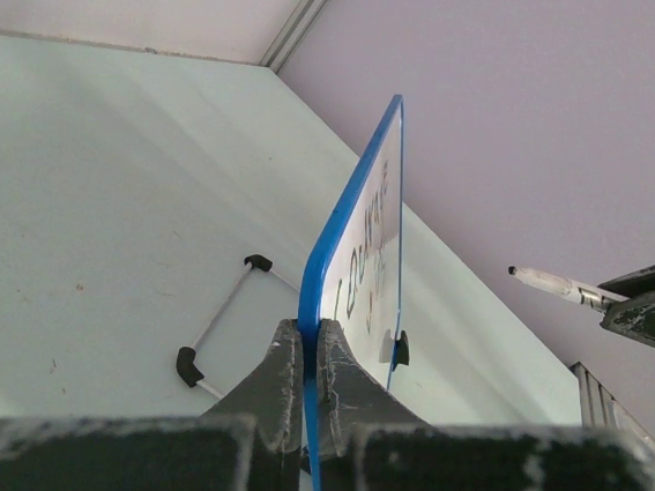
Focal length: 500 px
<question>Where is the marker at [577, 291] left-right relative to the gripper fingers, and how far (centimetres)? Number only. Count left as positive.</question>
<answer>-12.6</answer>
